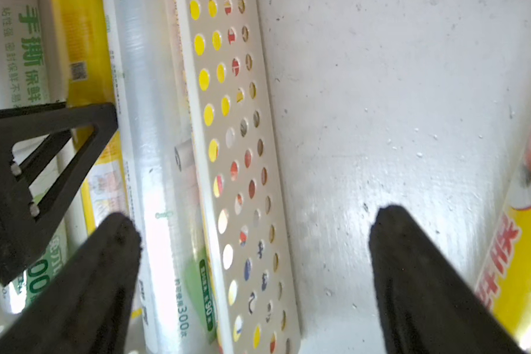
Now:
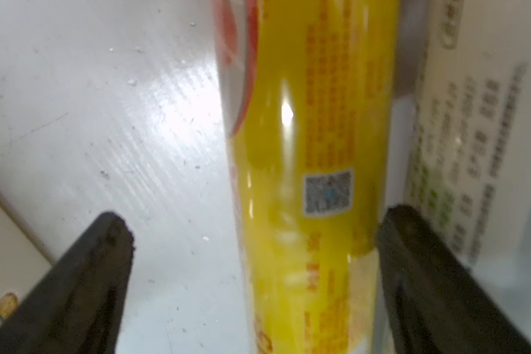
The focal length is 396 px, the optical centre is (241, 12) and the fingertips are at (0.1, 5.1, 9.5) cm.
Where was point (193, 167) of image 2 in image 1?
[434, 230]
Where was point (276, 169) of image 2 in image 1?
out of view
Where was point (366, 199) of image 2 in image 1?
out of view
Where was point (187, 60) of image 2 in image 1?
[465, 157]
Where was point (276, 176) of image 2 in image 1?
out of view
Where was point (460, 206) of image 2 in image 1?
out of view
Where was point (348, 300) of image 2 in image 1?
out of view
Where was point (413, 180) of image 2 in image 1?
out of view
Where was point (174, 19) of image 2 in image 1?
[468, 129]
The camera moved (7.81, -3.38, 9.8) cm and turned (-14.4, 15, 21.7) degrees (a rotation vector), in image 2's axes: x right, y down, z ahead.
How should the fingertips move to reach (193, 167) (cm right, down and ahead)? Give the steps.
Match in image 1: (434, 230)
Lens distortion: small
Corrected for the turn = (434, 230) rotated by (14.4, -15, -21.7) degrees = (348, 49)
Parallax in x = 348 − 193 = 155 px
Pixels from centre = 348 − 241 = 107 px
Depth = (focal length × move right − pixels from centre × move ahead) ÷ parallax = (396 × 7.81 − 107 × 9.8) ÷ 155 = (3092.76 − 1048.6) ÷ 155 = 2044.16 ÷ 155 = 13.2 cm
Right of the camera ≈ -1.6 cm
Down from the camera ≈ 4.8 cm
From the fingertips = (right, down, depth) − fingertips = (-1.6, 4.8, 13.2) − (0.1, 5.1, 9.5) = (-1.7, -0.3, 3.7) cm
If I closed now, would that point be between the fingertips? no
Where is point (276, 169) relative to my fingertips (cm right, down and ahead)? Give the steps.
Match in image 1: out of view, so can't triangulate
Depth ≈ 7.7 cm
Right of the camera ≈ 0.7 cm
Down from the camera ≈ 2.8 cm
From the fingertips = (right, down, depth) − fingertips = (0.7, 2.8, 7.7) − (0.1, 5.1, 9.5) = (0.6, -2.3, -1.8) cm
If I closed now, would that point be between the fingertips? no
